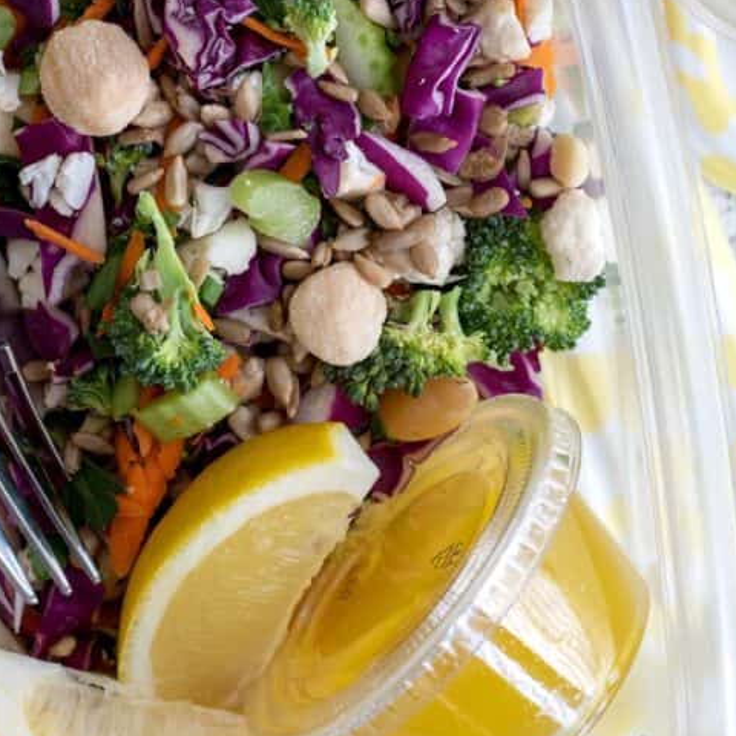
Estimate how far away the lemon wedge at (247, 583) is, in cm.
60.2
